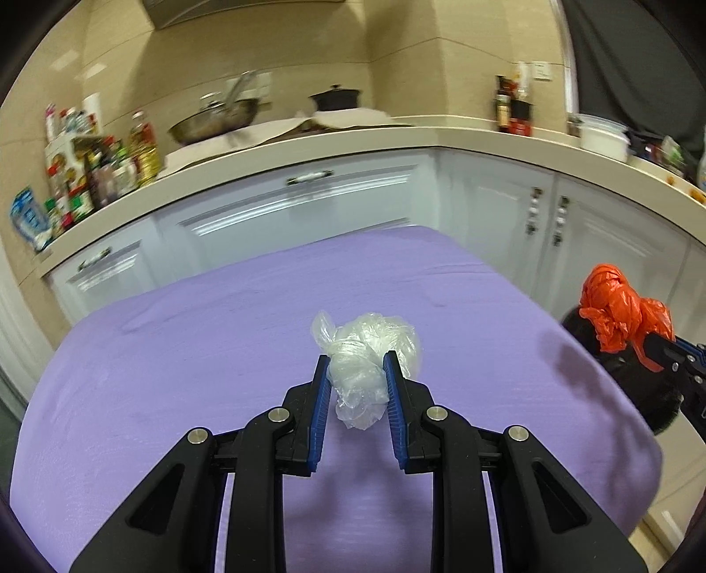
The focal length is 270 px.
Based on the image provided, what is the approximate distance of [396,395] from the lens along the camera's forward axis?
0.091m

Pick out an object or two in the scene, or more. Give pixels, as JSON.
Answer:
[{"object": "clear bag", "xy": [369, 353]}]

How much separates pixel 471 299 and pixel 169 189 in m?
0.620

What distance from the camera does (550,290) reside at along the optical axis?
0.552 meters

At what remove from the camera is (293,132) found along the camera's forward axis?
1.925 feet

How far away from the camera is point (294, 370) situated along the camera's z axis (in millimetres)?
227

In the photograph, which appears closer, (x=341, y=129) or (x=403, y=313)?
(x=403, y=313)

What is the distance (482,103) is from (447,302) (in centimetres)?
96.4

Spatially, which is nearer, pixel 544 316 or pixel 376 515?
pixel 376 515

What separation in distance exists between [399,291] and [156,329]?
0.325 meters

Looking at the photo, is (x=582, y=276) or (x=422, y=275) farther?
(x=582, y=276)

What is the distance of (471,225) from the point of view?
73.9 centimetres

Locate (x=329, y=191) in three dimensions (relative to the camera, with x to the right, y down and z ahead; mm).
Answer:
(-72, -271, 661)

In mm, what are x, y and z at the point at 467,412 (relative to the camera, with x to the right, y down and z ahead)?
(81, 86, 175)

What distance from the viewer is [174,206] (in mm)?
495

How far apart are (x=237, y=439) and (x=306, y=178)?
623 mm

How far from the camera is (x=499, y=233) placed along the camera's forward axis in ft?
2.135

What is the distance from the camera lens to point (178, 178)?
45.7 centimetres
